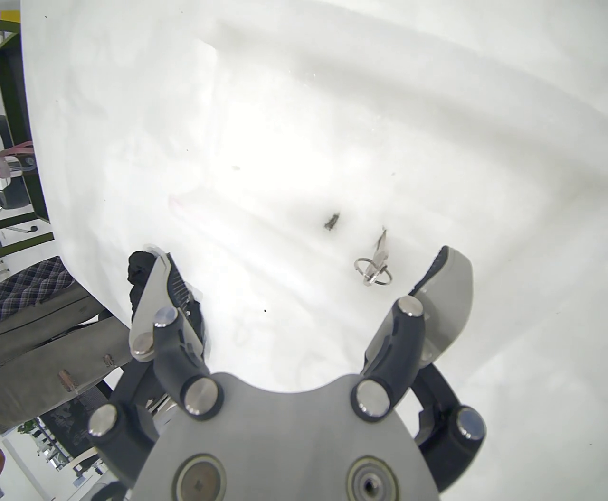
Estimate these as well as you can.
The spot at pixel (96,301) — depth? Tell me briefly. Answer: Depth: 75.2 cm.
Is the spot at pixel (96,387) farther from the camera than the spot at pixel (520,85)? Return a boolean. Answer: true
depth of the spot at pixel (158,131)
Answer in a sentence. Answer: The spot at pixel (158,131) sits about 23.5 cm away.
